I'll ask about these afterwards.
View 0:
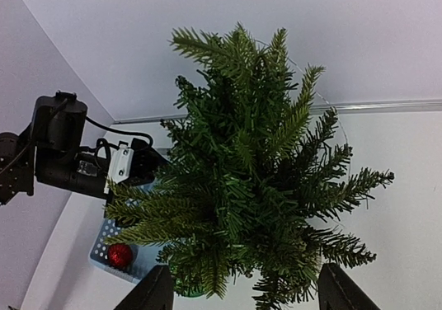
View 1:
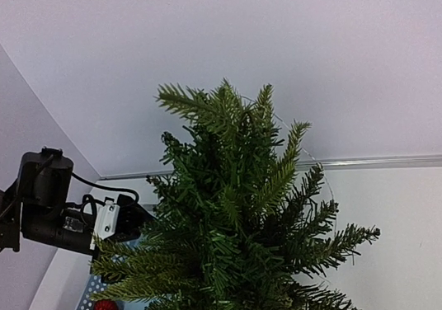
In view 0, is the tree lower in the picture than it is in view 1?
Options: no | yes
no
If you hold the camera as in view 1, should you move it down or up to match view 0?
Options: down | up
down
